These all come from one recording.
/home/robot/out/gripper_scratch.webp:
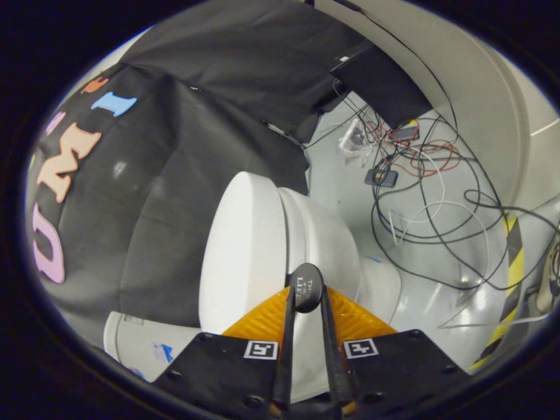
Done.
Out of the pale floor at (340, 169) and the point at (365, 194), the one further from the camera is the pale floor at (340, 169).
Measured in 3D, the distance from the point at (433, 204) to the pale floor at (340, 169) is forty-five centimetres.
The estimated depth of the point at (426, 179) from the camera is thirty-eight centimetres.
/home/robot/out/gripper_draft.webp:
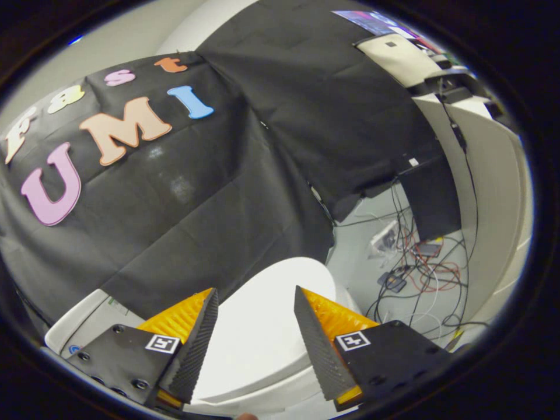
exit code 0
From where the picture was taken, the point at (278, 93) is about ninety-eight centimetres away.
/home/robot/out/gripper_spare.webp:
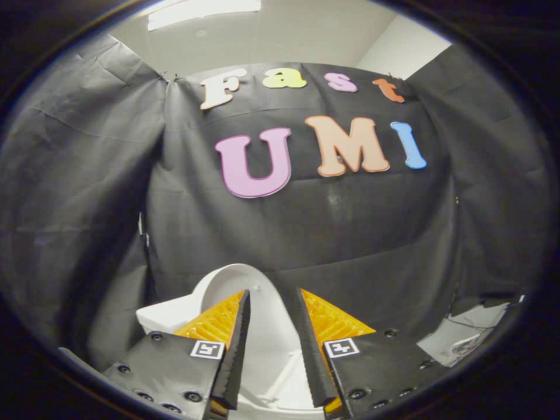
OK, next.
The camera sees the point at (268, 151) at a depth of seventy-six centimetres.
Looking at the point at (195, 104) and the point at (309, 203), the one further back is the point at (195, 104).
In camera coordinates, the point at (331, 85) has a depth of eighty-nine centimetres.
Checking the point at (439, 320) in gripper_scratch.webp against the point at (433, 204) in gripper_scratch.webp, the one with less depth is the point at (439, 320) in gripper_scratch.webp.
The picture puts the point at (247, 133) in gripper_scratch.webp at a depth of ninety centimetres.
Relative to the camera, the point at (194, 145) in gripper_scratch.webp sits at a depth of seventy-six centimetres.
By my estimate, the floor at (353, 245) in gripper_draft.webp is ninety-five centimetres from the camera.
